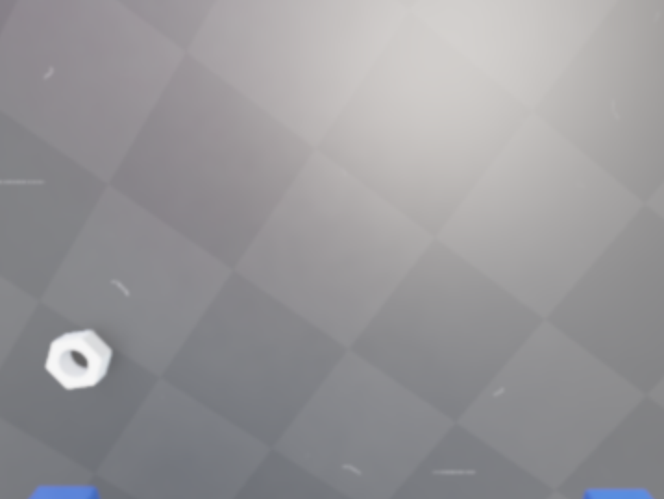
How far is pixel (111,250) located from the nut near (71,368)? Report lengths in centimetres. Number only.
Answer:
5.2
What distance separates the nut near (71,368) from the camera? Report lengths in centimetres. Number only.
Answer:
21.3
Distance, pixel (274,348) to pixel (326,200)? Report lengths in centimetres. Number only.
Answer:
6.4
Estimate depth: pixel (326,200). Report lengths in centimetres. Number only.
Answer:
20.6
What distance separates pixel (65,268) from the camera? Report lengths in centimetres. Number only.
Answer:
21.1
